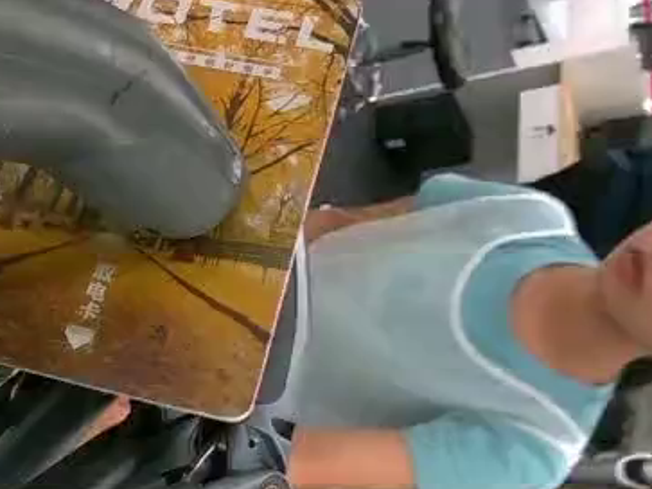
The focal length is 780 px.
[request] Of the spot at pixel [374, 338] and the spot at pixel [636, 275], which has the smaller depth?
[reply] The nearer one is the spot at pixel [636, 275].
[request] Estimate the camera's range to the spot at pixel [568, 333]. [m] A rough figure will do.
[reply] 0.81 m.
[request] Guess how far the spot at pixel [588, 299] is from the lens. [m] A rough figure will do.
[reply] 0.80 m from the camera.
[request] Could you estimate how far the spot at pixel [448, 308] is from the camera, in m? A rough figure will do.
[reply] 0.86 m or so.
